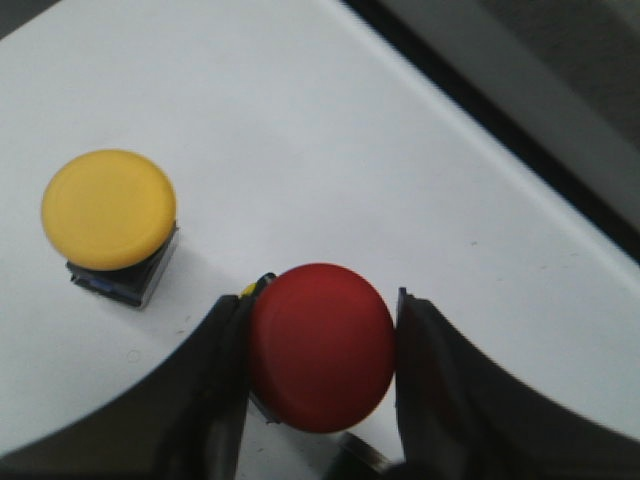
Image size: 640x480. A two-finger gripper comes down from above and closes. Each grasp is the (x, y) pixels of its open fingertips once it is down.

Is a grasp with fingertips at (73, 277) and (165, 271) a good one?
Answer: No

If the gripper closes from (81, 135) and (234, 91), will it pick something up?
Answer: No

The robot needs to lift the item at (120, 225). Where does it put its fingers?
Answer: [[27, 265], [202, 201]]

